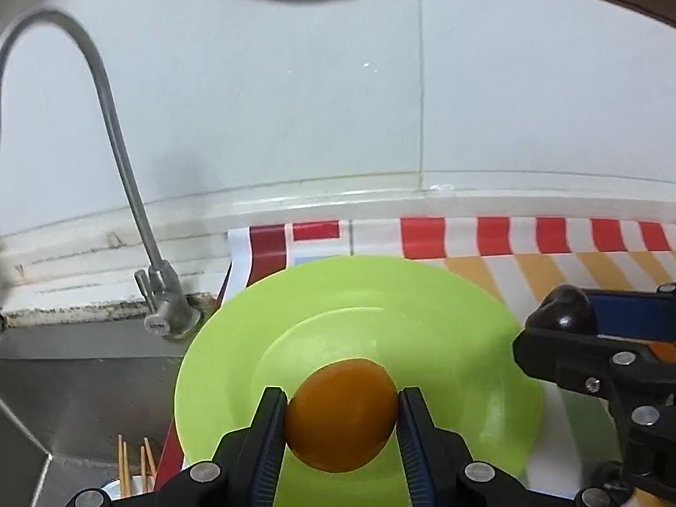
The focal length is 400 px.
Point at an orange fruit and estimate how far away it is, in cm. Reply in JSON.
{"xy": [343, 415], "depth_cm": 10.5}
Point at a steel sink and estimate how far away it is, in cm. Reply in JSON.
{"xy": [24, 408], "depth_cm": 34.3}
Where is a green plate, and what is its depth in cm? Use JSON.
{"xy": [230, 376], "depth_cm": 23.5}
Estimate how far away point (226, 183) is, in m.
0.338
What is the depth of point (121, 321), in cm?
32.6
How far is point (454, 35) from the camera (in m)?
0.259
